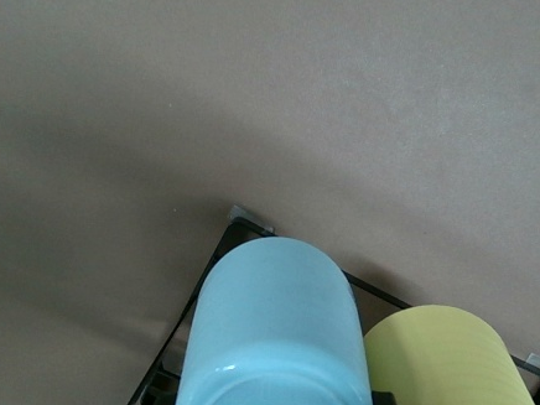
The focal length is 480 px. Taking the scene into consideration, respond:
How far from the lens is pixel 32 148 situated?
280 mm

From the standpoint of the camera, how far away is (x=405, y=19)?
260 mm

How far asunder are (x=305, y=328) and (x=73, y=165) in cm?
19.9

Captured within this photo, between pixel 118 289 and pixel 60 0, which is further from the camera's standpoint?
pixel 118 289

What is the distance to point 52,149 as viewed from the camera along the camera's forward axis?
28.0 cm

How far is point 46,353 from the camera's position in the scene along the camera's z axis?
0.300m

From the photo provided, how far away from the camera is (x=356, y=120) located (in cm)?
27.0

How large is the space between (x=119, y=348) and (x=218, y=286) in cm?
15.8

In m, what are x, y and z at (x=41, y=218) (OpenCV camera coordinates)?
(-0.131, 0.010, 0.286)

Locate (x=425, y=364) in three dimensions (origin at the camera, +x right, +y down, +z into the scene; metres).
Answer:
(0.060, 0.063, 0.178)

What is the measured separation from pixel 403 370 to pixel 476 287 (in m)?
0.128

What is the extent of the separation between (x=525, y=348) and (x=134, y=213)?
25.6cm

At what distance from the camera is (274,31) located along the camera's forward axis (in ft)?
0.868

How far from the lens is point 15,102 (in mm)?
277

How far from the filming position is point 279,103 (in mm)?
270

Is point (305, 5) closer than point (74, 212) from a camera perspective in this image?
Yes

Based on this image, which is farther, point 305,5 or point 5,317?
point 5,317

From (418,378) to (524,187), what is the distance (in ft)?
0.513

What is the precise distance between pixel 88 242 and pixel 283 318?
18.7 cm

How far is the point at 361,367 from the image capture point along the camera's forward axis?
0.439ft

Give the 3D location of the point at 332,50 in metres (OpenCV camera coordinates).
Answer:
(0.035, -0.083, 0.265)
